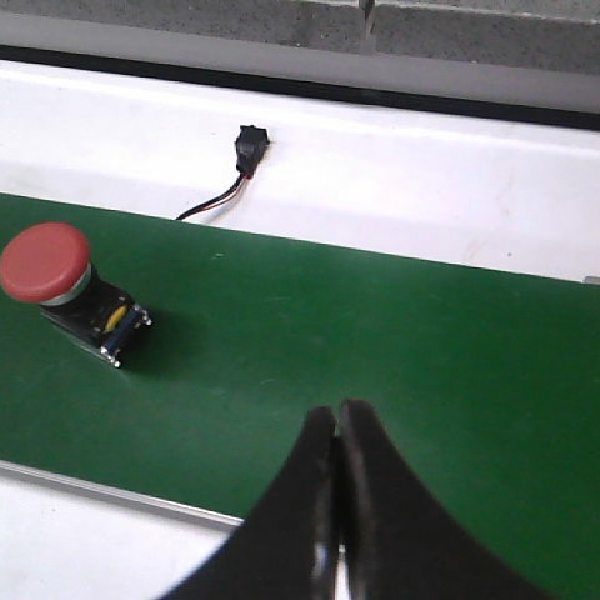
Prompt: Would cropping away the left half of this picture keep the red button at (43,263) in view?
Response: no

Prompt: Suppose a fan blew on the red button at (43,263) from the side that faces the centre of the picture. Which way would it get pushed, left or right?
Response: left

